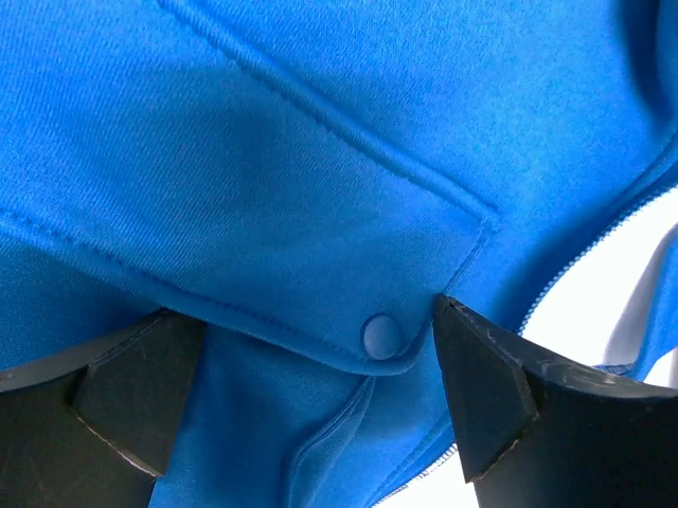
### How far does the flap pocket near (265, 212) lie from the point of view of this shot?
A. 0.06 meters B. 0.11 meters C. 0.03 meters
B. 0.11 meters

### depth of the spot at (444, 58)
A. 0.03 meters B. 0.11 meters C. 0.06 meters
B. 0.11 meters

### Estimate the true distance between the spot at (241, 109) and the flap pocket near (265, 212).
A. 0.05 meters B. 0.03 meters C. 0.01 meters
B. 0.03 meters

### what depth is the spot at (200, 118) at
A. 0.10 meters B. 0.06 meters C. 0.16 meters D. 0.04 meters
A. 0.10 meters

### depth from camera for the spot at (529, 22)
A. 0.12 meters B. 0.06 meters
A. 0.12 meters

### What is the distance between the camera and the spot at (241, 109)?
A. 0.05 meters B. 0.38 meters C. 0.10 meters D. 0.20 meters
C. 0.10 meters

